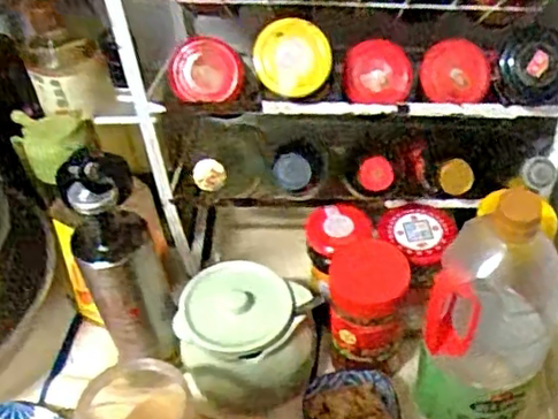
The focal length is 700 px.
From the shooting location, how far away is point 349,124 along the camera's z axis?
0.673 m

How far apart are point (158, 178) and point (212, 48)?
0.147m

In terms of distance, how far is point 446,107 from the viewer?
62.9cm

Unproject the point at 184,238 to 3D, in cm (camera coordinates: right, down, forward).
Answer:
(-9.9, 3.3, 79.2)

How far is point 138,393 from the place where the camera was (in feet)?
2.310

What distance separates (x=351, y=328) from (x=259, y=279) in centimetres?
9.8

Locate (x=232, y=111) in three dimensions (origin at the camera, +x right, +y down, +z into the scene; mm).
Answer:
(-40, -91, 677)

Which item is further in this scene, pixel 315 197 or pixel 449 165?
pixel 315 197

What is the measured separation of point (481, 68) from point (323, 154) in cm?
17.8

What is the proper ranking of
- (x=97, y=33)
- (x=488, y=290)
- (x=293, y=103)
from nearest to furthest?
(x=488, y=290)
(x=293, y=103)
(x=97, y=33)

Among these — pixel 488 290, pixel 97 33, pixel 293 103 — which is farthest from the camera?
pixel 97 33

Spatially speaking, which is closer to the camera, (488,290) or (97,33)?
(488,290)

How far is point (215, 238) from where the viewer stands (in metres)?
0.888

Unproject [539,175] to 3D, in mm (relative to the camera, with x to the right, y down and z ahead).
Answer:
(221, -29, 572)

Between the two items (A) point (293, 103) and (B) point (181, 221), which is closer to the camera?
(A) point (293, 103)

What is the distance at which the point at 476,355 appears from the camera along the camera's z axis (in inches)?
22.37

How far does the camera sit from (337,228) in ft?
2.249

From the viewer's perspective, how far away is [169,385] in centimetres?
69.0

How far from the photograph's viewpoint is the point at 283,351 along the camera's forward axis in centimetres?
64.9

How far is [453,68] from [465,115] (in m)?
0.049

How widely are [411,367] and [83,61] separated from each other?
0.452 metres

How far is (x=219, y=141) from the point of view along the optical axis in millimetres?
745

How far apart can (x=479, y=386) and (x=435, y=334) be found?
0.201ft
